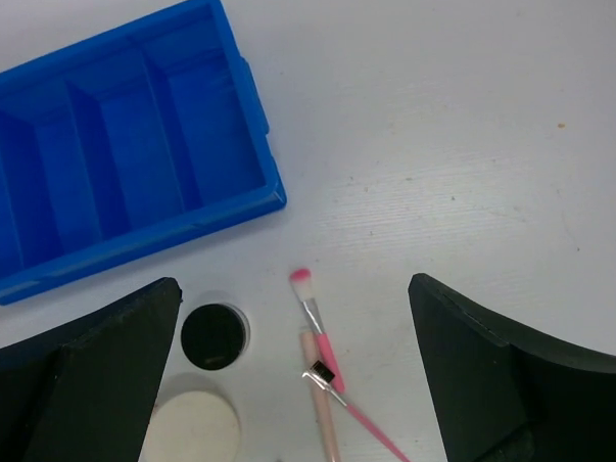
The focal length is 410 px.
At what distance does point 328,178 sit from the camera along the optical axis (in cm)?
41.1

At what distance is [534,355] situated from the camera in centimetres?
7.3

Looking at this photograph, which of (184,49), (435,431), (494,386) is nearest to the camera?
(494,386)

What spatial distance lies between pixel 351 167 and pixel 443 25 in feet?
0.59

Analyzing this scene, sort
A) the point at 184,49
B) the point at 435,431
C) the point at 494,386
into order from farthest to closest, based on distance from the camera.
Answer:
the point at 184,49 > the point at 435,431 > the point at 494,386

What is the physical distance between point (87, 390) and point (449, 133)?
15.44 inches

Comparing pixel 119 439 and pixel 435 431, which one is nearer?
pixel 119 439

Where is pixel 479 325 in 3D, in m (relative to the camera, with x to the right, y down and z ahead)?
(0.040, 0.022, 0.093)

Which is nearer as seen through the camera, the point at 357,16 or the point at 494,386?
the point at 494,386

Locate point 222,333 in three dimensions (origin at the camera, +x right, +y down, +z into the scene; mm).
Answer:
(-80, 95, 375)

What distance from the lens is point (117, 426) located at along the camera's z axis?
10.1 cm

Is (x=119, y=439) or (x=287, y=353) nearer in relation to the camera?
(x=119, y=439)

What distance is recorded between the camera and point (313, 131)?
41.9 centimetres

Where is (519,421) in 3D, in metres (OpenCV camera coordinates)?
(0.039, 0.035, 0.073)

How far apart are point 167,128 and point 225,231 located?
11.5cm

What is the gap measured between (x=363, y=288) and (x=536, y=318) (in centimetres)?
16.3

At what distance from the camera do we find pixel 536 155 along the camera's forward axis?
1.284 feet

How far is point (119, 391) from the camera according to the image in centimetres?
10.1

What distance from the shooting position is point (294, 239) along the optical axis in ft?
1.33

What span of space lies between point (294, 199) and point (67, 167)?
0.835 ft

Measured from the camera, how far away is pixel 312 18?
43.5 centimetres

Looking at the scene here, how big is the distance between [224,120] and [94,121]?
0.444 ft

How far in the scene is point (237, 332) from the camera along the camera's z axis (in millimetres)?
375
